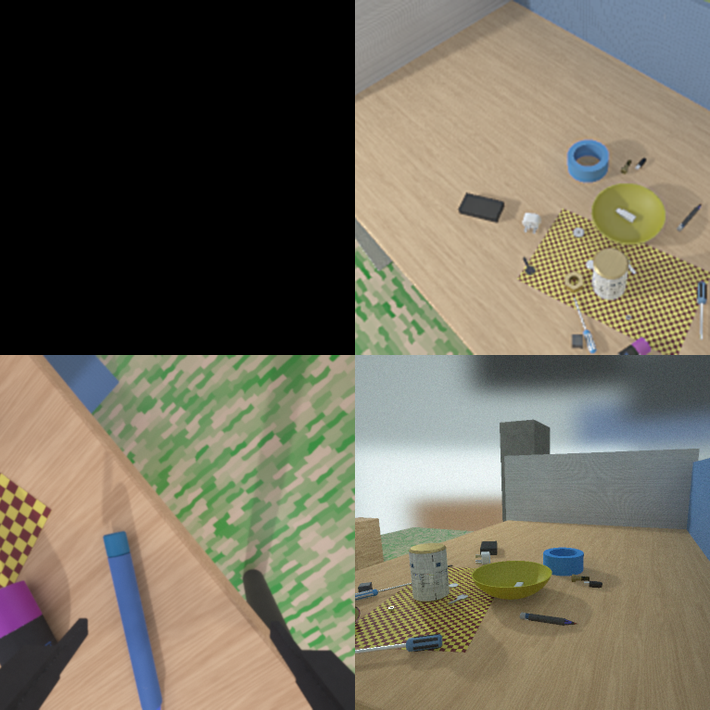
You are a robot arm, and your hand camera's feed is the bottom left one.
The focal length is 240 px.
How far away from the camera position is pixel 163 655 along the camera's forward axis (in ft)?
0.539

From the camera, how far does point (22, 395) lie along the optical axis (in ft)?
0.537

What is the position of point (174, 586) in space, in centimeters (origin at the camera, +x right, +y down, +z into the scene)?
(-0.2, 3.5, 15.6)

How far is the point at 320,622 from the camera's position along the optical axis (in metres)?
0.975

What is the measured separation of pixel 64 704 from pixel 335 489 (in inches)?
41.33

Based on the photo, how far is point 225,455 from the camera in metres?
0.979

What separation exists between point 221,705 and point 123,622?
8.8 cm

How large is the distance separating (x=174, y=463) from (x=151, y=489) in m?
0.894

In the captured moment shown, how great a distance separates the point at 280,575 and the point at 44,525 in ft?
3.246

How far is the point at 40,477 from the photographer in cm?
16.8

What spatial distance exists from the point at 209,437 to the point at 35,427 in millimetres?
910

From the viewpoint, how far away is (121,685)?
174 millimetres

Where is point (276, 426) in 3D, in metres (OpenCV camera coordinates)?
(0.391, -0.419, 0.924)

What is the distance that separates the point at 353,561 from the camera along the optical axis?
0.921 meters

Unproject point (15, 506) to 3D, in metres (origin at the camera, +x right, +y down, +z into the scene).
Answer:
(-0.118, -0.019, 0.175)

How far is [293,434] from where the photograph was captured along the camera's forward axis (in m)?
0.915

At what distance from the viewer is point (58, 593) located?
0.579 feet
